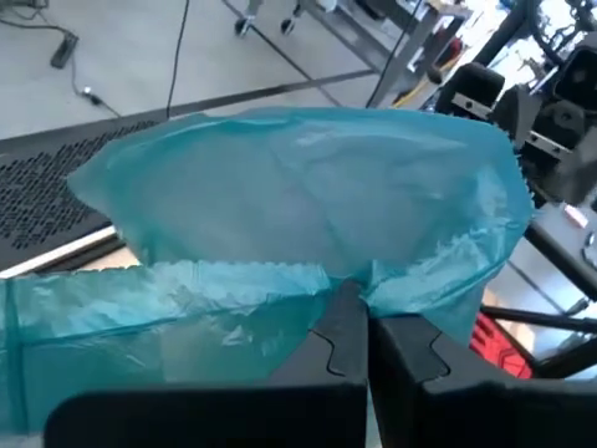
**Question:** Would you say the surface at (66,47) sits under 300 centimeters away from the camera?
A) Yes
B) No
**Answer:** A

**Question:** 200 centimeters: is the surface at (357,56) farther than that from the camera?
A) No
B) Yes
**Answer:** B

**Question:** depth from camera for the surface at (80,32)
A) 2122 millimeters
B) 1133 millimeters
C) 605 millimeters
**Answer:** A

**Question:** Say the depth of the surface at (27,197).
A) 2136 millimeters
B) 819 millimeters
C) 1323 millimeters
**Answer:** B

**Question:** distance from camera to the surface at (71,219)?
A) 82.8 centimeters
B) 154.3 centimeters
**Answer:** A

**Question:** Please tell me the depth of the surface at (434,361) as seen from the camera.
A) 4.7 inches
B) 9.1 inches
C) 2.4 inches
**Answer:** C

